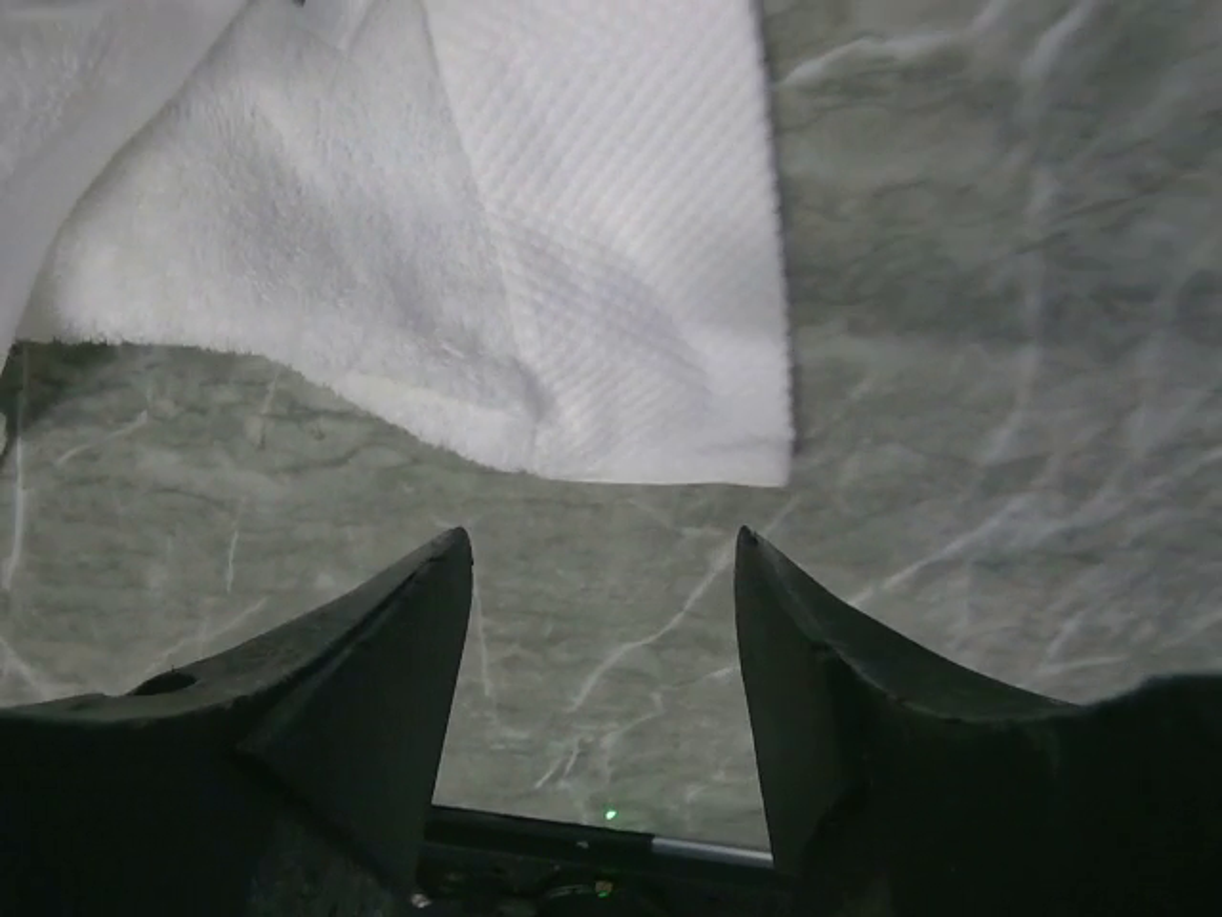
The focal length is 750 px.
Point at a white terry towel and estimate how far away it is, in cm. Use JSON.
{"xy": [489, 214], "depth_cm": 19.6}
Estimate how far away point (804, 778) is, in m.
0.088
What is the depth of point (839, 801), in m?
0.074
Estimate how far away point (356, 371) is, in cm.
19.1
